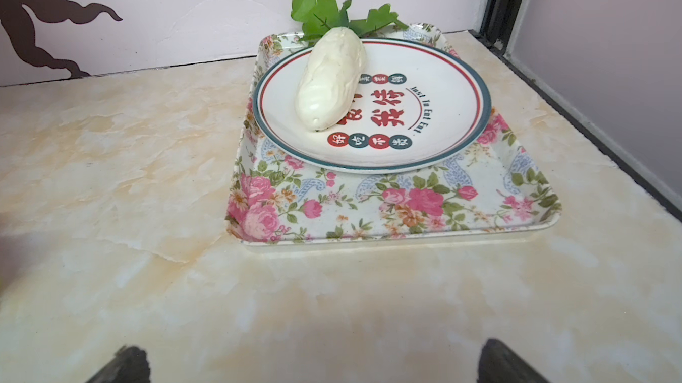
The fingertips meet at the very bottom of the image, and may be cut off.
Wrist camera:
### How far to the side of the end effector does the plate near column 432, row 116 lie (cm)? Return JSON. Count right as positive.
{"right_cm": 10.1}

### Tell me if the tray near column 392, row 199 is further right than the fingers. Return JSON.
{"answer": true}

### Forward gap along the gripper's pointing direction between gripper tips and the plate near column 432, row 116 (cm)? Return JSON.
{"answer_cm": 22.1}

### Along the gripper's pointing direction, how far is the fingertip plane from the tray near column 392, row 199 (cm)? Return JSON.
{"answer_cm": 14.9}

